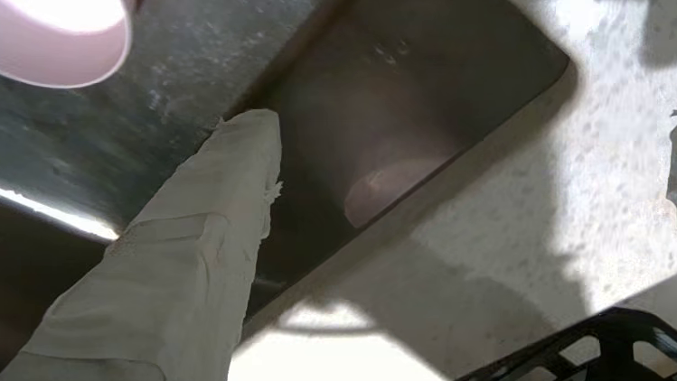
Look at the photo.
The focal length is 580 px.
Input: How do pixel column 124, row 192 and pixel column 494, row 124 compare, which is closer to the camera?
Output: Pixel column 494, row 124.
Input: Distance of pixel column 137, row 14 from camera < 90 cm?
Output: Yes.
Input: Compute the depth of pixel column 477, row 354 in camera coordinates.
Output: Approx. 27.6 cm.
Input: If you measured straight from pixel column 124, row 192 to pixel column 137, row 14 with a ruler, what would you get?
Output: Approx. 19.5 cm.
